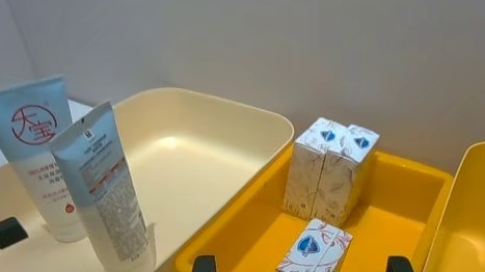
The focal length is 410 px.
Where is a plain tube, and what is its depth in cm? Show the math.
Location: (104, 193)
Endpoints: (76, 207), (134, 189)
Apparent span = √((134 - 76)² + (207 - 189)²) = 61 px
Actual span ≈ 5.4 cm
Depth = focal length · actual span / apparent span = 410 · 5.4 / 61 = 36.3 cm
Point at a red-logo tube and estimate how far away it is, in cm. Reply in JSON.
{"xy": [41, 151], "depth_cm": 38.8}
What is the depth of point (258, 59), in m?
0.487
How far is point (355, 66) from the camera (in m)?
0.429
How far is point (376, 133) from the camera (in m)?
0.458
